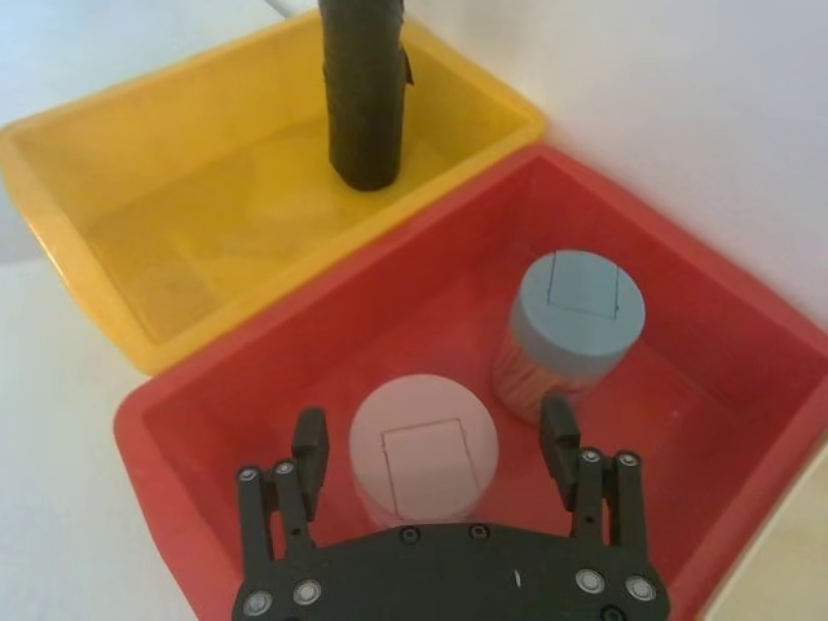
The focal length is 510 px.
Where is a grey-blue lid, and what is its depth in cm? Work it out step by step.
Pixel: (578, 313)
Opposite edges: (520, 290), (637, 337)
Apparent span = √((637 − 520)² + (337 − 290)²) = 126 px
Physical span ≈ 4.6 cm
Distance from the camera = focal length × physical span ÷ apparent span = 510 × 4.6 ÷ 126 = 18.6 cm
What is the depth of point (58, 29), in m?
0.408
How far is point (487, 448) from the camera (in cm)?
16.3
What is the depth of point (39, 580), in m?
0.214
